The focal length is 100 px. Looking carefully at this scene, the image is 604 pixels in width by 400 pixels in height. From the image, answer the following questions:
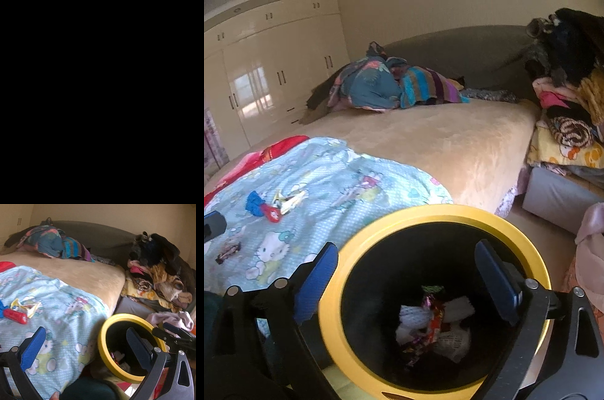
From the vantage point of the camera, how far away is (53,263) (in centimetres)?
79.5

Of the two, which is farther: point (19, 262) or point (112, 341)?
point (19, 262)

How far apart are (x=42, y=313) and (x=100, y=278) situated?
53.1 cm

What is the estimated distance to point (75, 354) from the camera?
221 millimetres

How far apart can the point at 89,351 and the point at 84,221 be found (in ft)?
6.770

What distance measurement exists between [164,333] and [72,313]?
28.0cm

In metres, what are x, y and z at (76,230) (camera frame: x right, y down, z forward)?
(-0.347, -1.263, 1.402)

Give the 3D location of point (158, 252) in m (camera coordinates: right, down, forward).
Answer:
(0.643, -0.495, 0.796)

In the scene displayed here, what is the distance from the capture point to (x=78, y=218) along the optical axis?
4.717 ft

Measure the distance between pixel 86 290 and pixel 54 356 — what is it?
1.253ft

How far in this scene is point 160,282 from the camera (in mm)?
859

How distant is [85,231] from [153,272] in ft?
4.255

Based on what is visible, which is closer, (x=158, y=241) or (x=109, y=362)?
(x=109, y=362)

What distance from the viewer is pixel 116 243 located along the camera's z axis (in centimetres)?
132.9

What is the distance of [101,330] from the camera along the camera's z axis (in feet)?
0.944

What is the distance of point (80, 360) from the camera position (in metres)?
0.223

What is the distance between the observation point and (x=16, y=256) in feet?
2.635

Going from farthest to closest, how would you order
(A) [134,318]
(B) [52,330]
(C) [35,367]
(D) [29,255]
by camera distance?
(D) [29,255]
(A) [134,318]
(B) [52,330]
(C) [35,367]

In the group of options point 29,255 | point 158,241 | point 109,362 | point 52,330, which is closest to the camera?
point 109,362

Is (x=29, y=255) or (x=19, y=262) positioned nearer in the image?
(x=19, y=262)

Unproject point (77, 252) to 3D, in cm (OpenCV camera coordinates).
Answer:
(-21.6, -55.8, 101.9)

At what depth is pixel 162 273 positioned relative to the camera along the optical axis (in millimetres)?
791

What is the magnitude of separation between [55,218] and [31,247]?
1.290m
